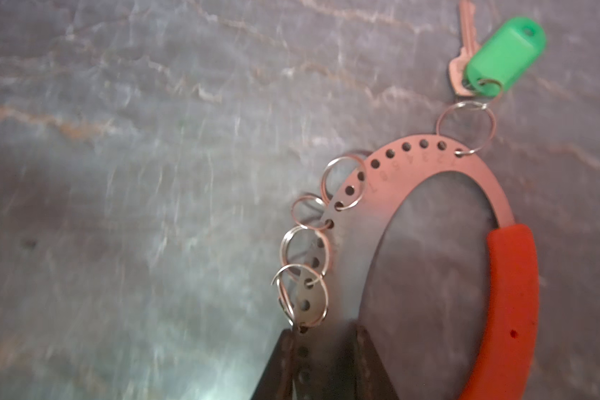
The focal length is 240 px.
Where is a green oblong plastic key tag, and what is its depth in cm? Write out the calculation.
Location: (513, 48)
Opposite edges: (488, 40), (523, 73)
Size in pixels = sqrt((523 - 488)^2 + (73 - 40)^2) = 48 px
True size: about 2.2 cm
Depth = focal length * true size / size in pixels = 240 * 2.2 / 48 = 11.0 cm
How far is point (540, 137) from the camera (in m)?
0.112
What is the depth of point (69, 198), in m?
0.115
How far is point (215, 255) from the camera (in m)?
0.108
